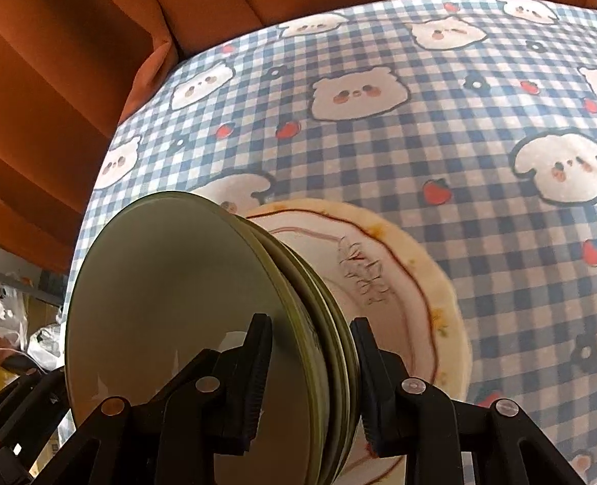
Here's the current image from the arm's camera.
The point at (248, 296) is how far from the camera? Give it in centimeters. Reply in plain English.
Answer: Along the camera's viewing axis, the point at (248, 296) is 12.0 cm out.
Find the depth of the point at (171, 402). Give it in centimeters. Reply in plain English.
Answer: The point at (171, 402) is at a depth of 6.8 cm.
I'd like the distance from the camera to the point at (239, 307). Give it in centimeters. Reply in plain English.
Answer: The z-distance from the camera to the point at (239, 307) is 12.3 cm.
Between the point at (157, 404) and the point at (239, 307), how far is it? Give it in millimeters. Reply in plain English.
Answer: The real-world distance between the point at (239, 307) and the point at (157, 404) is approximately 57 mm.
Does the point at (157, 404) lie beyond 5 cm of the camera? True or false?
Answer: true
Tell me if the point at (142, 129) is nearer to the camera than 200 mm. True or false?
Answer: false
